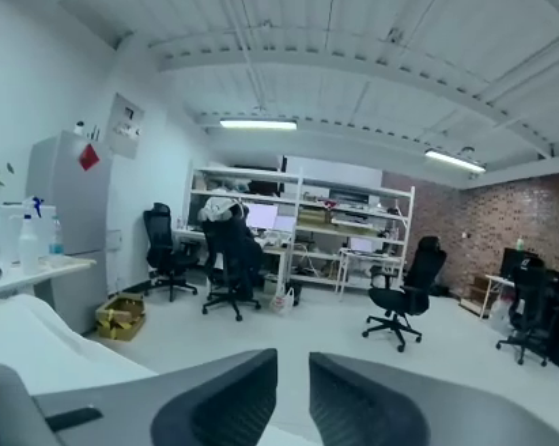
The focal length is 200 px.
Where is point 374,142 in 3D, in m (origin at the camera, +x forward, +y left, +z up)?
(3.295, -1.625, 1.449)

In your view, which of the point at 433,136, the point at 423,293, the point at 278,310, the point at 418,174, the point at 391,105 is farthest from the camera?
the point at 418,174

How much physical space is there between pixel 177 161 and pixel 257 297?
2.479 m

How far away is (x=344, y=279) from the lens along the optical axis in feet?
9.207

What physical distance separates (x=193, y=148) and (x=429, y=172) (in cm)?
456.4

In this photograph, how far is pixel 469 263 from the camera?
303.0cm

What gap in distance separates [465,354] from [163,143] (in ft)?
14.884

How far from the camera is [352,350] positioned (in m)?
1.522

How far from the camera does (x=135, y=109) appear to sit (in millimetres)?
1884

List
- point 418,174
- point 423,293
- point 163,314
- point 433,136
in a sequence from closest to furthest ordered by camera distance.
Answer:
point 423,293 → point 163,314 → point 433,136 → point 418,174

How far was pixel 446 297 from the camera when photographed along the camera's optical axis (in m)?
3.281

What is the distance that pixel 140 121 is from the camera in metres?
2.006

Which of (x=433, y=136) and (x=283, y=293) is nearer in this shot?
(x=283, y=293)

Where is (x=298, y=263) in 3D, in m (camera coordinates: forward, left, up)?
(3.416, -0.324, -0.682)

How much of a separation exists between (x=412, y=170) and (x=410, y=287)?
9.922ft

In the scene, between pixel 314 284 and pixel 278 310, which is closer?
pixel 278 310

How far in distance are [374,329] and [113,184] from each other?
3039 mm

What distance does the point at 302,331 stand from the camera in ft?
5.943

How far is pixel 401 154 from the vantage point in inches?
140.13

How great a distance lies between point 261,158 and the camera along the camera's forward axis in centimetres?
495.4

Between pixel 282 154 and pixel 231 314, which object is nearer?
pixel 231 314

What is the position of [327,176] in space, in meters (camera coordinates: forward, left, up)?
(5.648, -1.319, 1.337)

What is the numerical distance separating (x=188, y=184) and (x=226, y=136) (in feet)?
4.154
